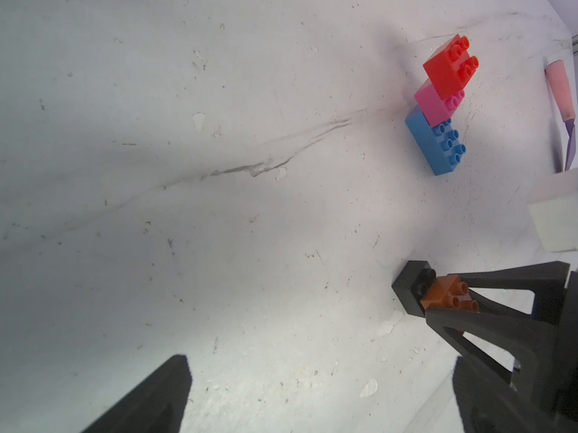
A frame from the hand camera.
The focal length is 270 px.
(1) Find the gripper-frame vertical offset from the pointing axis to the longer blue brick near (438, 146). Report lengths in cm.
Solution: up 3.1
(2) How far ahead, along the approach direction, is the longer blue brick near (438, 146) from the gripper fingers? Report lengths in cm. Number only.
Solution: 19.0
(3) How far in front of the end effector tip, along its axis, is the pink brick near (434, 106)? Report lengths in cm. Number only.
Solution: 18.3
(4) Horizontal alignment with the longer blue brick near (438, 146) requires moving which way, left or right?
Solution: right
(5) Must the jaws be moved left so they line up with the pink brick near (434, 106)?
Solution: no
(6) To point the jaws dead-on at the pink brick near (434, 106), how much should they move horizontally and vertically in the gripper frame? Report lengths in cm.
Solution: right 9.2 and up 6.4
